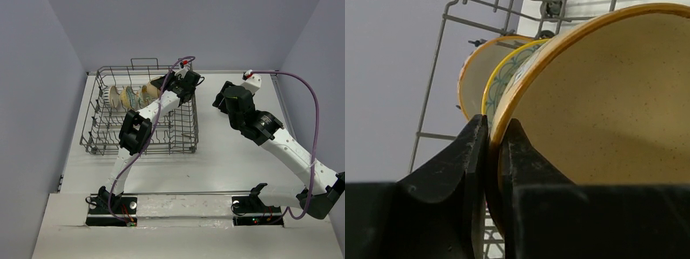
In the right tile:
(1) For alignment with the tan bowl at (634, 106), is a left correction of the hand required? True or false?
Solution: False.
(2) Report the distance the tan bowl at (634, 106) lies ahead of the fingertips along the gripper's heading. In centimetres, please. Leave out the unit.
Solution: 1.2
